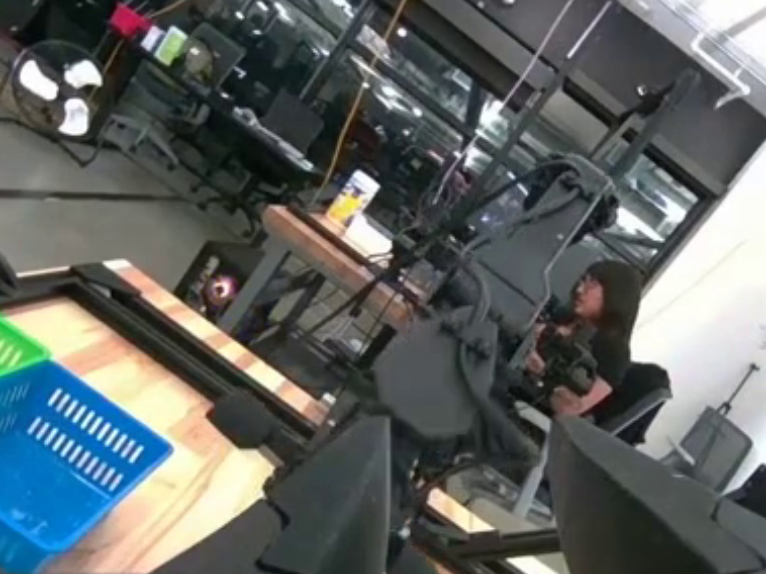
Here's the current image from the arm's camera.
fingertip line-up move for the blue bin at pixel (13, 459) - left 28.4 cm, down 17.4 cm
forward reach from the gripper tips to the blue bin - 28.8 cm
